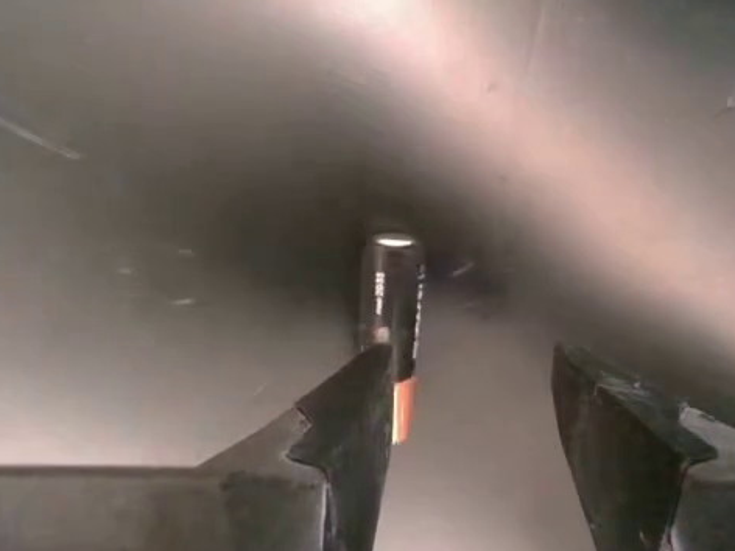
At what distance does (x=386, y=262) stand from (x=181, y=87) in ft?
0.18

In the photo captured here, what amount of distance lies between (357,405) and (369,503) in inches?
0.77

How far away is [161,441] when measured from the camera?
131mm

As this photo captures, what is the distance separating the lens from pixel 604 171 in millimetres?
117

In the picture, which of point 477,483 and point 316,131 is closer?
point 316,131

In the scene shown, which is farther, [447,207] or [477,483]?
[477,483]

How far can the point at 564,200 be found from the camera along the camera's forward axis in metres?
0.12

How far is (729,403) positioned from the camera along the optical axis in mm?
137

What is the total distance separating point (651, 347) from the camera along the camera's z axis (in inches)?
5.16

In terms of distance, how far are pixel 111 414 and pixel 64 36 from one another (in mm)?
84

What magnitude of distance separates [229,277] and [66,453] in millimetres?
61

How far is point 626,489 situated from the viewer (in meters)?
0.07

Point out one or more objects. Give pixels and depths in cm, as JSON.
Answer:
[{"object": "single dark battery", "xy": [390, 301], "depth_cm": 11.7}]

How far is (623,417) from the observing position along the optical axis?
69mm

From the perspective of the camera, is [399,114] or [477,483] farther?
[477,483]

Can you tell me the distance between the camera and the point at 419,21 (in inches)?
4.21

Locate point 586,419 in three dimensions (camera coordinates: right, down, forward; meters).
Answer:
(0.037, 0.025, 0.082)

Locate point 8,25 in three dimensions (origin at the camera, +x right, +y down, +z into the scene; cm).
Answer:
(-6.9, -4.8, 10.5)
